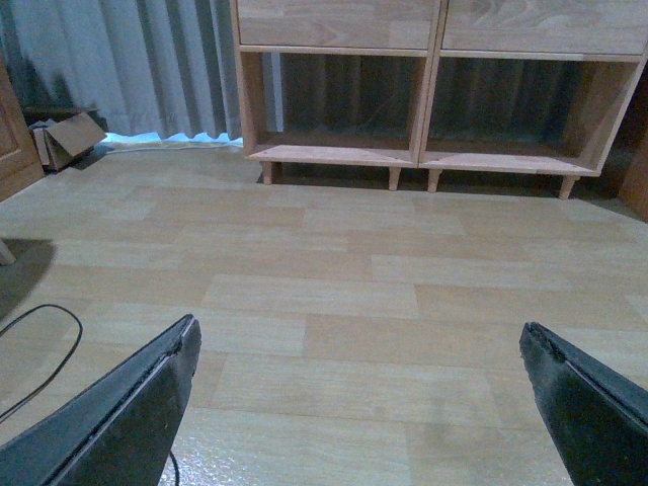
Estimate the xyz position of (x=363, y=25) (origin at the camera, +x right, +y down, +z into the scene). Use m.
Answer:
(0.110, -0.604, 1.090)

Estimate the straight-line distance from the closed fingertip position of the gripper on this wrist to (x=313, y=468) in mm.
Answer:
577

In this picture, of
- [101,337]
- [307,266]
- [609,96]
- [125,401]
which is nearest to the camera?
[125,401]

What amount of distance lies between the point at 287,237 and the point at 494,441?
72.4cm

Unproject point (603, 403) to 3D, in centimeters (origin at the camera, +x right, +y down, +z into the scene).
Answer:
(5.2, 2.9, 7.5)

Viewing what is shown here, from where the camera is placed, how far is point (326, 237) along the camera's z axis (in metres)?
1.155

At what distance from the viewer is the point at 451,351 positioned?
788 millimetres

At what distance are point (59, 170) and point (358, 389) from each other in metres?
1.490

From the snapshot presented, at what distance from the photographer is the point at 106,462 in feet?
0.216

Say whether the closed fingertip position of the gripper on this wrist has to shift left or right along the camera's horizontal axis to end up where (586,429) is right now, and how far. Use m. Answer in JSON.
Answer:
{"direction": "right", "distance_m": 0.043}

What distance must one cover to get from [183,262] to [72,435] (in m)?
1.020

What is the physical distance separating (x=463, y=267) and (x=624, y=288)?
37.9 cm

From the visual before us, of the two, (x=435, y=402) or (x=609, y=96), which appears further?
(x=609, y=96)

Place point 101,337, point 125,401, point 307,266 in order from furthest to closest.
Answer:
point 307,266 → point 101,337 → point 125,401

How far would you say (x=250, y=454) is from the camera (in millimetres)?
609

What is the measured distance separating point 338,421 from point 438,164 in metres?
0.991

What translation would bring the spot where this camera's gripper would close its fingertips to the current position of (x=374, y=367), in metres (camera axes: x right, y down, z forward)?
(0.086, 0.201, 0.653)

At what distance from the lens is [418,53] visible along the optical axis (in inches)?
44.18

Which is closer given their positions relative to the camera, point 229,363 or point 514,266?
point 229,363

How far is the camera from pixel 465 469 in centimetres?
59.2

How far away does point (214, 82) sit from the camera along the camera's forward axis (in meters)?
1.646

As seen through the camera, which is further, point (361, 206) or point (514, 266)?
point (361, 206)

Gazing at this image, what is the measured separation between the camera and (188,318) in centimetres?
9.7

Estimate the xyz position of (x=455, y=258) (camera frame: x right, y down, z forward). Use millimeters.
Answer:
(347, 28, 1064)

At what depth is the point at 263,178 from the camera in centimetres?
149.5

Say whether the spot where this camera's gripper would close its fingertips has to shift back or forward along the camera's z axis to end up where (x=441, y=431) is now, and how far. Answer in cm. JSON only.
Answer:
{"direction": "forward", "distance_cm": 54.2}

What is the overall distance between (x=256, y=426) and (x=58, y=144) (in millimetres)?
1439
